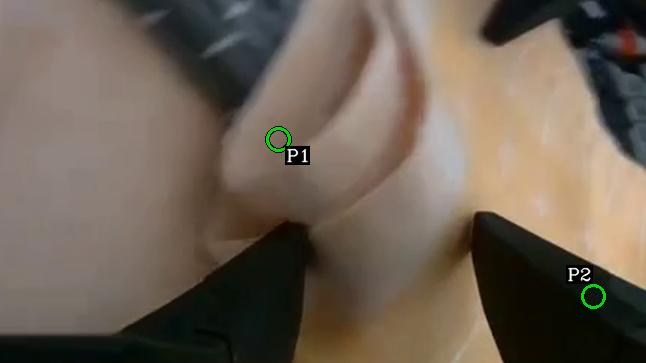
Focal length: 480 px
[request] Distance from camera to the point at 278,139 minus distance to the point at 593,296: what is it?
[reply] 50 millimeters
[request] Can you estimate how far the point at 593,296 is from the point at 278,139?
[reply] 75 millimeters
